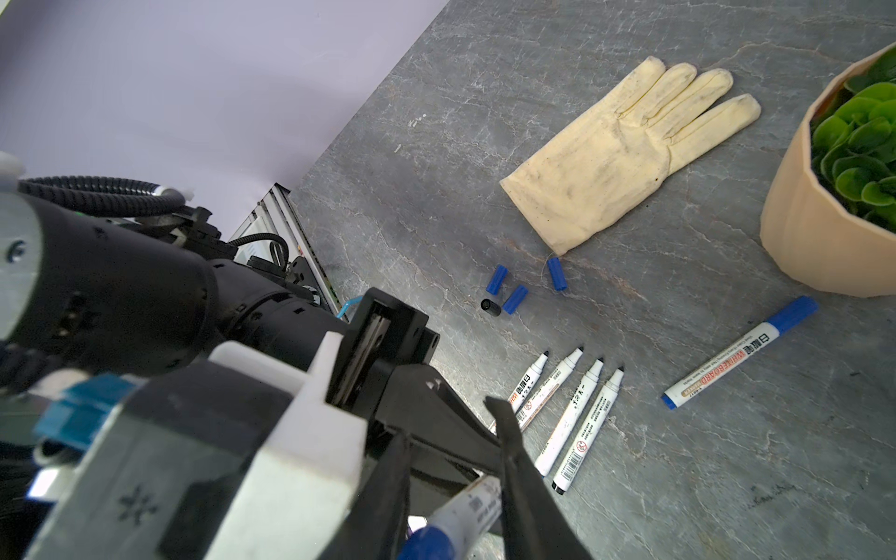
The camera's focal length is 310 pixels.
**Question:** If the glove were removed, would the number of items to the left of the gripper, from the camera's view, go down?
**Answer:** no

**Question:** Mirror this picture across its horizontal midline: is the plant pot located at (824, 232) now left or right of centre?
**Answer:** right

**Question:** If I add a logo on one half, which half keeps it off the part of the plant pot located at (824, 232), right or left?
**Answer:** left

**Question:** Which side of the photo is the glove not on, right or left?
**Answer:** left

